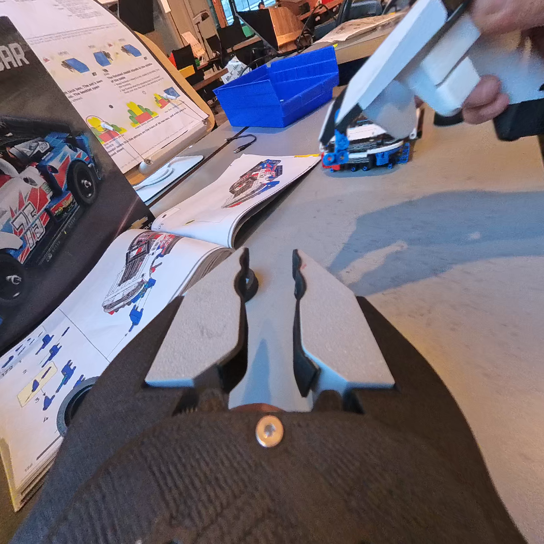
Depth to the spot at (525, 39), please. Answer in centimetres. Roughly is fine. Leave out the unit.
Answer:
14
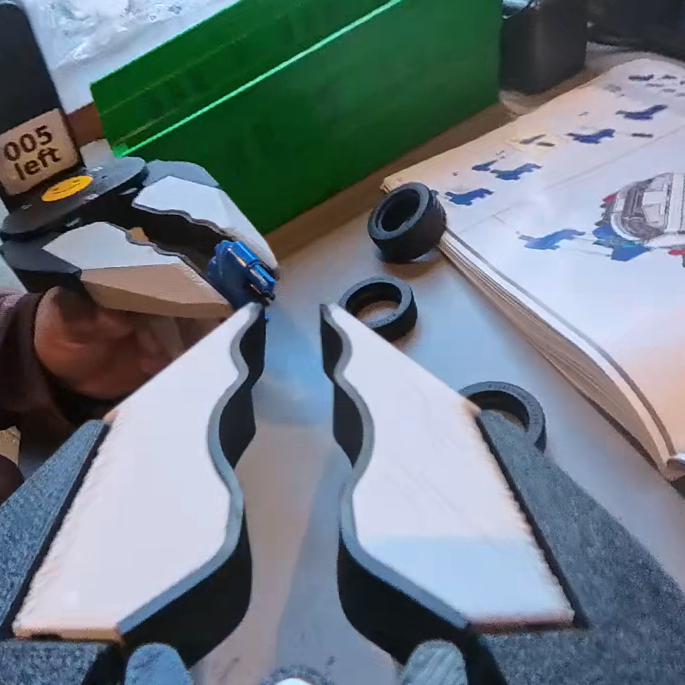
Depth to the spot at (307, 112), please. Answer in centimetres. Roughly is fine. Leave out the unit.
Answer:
36
